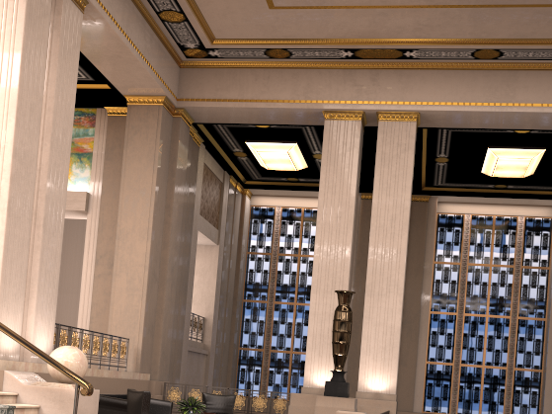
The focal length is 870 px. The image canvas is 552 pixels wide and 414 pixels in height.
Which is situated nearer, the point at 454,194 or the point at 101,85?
the point at 101,85

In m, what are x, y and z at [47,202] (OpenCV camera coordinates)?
(-3.12, -0.07, 11.94)

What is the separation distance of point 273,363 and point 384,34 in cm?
1070

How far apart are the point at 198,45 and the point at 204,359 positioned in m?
7.97

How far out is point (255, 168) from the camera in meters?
22.5

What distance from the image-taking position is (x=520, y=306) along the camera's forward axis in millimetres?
22919

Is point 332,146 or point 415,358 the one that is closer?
point 332,146

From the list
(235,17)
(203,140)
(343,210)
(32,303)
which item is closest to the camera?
(32,303)

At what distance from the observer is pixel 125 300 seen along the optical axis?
16272mm

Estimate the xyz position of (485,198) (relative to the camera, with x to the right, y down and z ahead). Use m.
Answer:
(5.39, -0.19, 23.05)

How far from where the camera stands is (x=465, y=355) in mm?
22871

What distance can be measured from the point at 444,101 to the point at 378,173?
1739mm

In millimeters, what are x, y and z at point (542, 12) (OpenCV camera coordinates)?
(4215, -3020, 14715)

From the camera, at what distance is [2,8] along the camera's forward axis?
37.3ft

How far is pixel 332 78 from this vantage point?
17101 millimetres

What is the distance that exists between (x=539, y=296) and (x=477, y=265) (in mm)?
1784

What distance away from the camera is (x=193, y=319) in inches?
806

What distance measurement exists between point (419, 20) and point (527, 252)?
9.92 metres

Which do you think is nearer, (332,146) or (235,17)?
(235,17)

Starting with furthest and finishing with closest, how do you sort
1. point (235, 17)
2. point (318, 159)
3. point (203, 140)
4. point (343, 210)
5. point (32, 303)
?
1. point (318, 159)
2. point (203, 140)
3. point (343, 210)
4. point (235, 17)
5. point (32, 303)

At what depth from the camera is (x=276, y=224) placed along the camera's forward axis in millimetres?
24417

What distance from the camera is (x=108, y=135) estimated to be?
17801mm

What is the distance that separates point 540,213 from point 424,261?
3280mm
